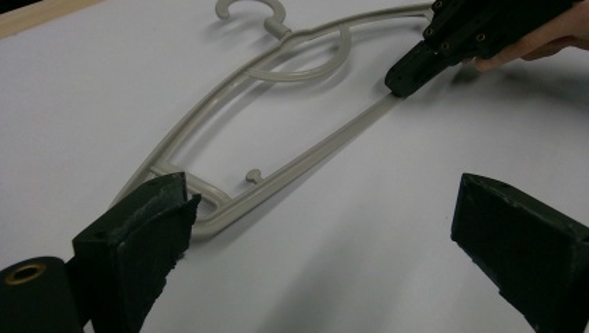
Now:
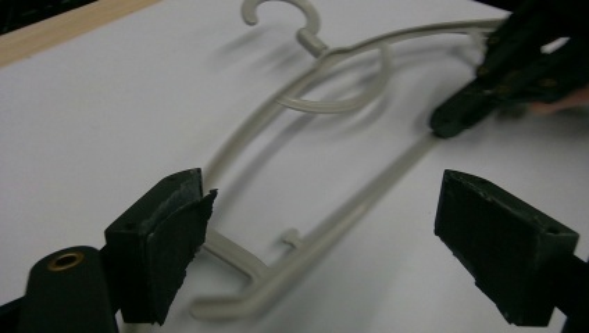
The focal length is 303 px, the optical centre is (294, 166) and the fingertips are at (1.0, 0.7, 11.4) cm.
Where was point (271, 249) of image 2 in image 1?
[236, 185]
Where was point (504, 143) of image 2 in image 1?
[459, 105]
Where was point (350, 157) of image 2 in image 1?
[311, 115]
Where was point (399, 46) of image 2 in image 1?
[359, 28]
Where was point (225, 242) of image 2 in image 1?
[195, 179]
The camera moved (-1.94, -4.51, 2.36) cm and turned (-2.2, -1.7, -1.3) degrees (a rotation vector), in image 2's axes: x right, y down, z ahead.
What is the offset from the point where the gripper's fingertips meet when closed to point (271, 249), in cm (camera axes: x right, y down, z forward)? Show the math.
Same point in image 1: (236, 185)
Lens distortion: small
Without the rotation = (236, 185) rotated by (2.2, 1.7, 1.3) degrees = (245, 172)
Shift in y = 172 - 249 = -77 px
Pixels from centre = 172 - 166 = 6 px
Depth = (focal length * move down - pixels from centre * move ahead) / shift = (303 * (-4.51) - 6 * 2.36) / (-77) = (-1366.53 - 14.16) / (-77) = -1380.69 / (-77) = 17.9 cm
Right of the camera = (x - centre x) * depth / focal length = (271 - 294) * 17.9 / 303 = -1.4 cm
Down from the camera = (y - centre y) * depth / focal length = (249 - 166) * 17.9 / 303 = 4.9 cm
From the fingertips = (right, down, depth) - fingertips = (-1.4, 4.9, 17.9) - (1.0, 0.7, 11.4) = (-2.4, 4.2, 6.5) cm
Between the fingers? no
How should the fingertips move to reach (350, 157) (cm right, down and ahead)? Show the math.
Same point in image 1: (311, 115)
Lens distortion: small
Without the rotation = (311, 115) rotated by (2.2, 1.7, 1.3) degrees = (321, 103)
Shift in y = 103 - 157 = -54 px
Pixels from centre = 103 - 166 = -63 px
Depth = (focal length * move down - pixels from centre * move ahead) / shift = (303 * (-4.51) - (-63) * 2.36) / (-54) = (-1366.53 - (-148.68)) / (-54) = -1217.85 / (-54) = 22.6 cm
Right of the camera = (x - centre x) * depth / focal length = (350 - 294) * 22.6 / 303 = 4.2 cm
Down from the camera = (y - centre y) * depth / focal length = (157 - 166) * 22.6 / 303 = -0.7 cm
From the fingertips = (right, down, depth) - fingertips = (4.2, -0.7, 22.6) - (1.0, 0.7, 11.4) = (3.2, -1.4, 11.2) cm
Between the fingers? no
